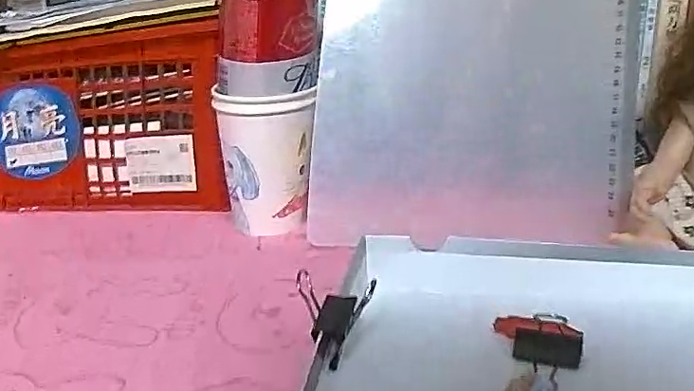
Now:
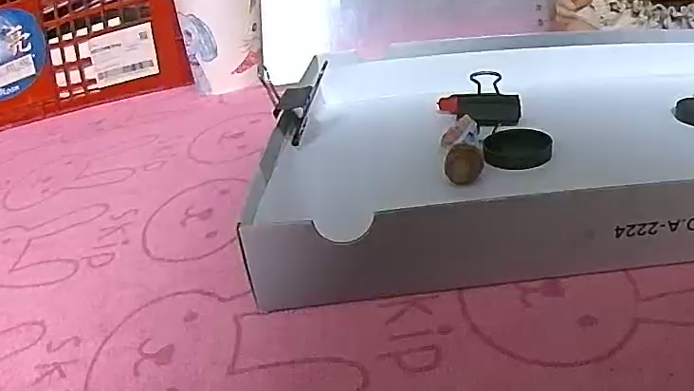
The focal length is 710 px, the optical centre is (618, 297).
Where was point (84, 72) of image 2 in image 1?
[118, 172]
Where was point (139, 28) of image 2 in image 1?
[180, 139]
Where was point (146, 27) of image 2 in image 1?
[187, 140]
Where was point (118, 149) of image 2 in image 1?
[142, 292]
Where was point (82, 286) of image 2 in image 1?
out of view
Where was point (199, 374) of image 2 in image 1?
out of view
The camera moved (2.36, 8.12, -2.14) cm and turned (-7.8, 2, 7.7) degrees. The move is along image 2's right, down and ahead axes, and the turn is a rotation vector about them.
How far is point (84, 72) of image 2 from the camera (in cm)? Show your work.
Match in image 1: (118, 172)
Lens distortion: too large to triangulate
Estimated depth ≈ 42.9 cm
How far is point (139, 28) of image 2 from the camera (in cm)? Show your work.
Match in image 1: (180, 139)
Lens distortion: too large to triangulate
Estimated depth ≈ 43.0 cm
